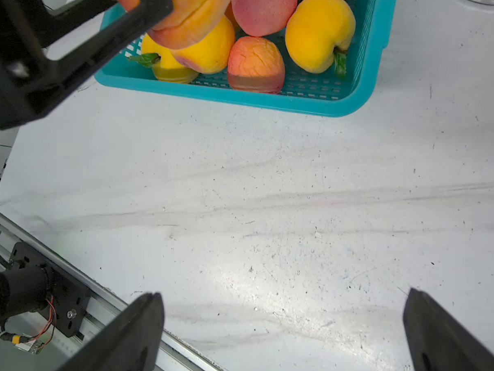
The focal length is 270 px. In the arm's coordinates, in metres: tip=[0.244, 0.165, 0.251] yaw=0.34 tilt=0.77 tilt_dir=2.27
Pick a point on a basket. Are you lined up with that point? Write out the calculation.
Basket: pixel (301, 100)
Where the gripper would land if lowered straight down: (348, 252)
Offset right in the image ≈ -0.025 m
Offset up in the image ≈ 0.129 m
Image right, in the arm's axes = (cos(yaw), sin(yaw)) = (cos(0.34), sin(0.34)) = (0.943, 0.333)
Image up, in the arm's axes = (-sin(yaw), cos(yaw)) = (-0.333, 0.943)
Move = offset right × image right + offset up × image up = -0.025 × (0.943, 0.333) + 0.129 × (-0.333, 0.943) = (-0.067, 0.113) m
Target = tip + move = (0.244, 0.165) + (-0.067, 0.113) = (0.177, 0.278) m
Length of the move = √((-0.067)² + 0.113²) = 0.131 m
Lined up (within 0.02 m)? 0.131 ≥ 0.02, so no
